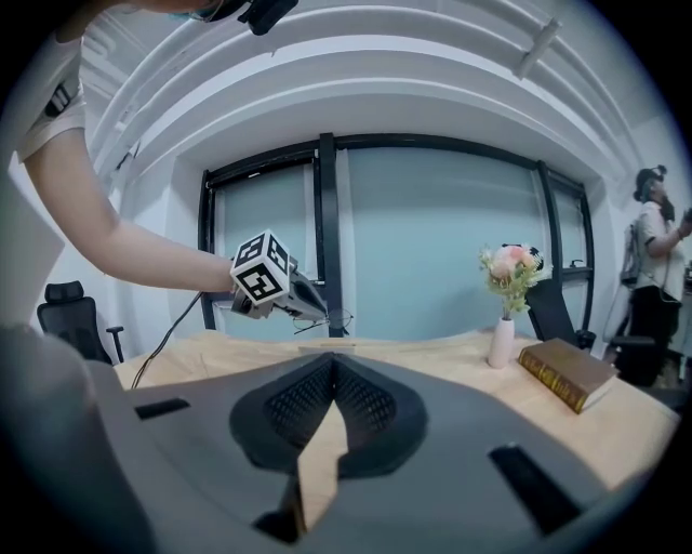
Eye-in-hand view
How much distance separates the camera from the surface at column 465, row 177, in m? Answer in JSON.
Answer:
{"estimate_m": 0.760}
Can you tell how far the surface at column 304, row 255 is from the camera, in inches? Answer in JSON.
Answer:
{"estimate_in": 36.0}
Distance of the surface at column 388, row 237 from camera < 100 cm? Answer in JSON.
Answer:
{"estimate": true}
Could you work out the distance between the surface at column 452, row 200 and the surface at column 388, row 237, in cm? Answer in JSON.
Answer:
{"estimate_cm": 45.3}
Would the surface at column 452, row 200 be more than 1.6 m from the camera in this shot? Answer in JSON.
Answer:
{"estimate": false}
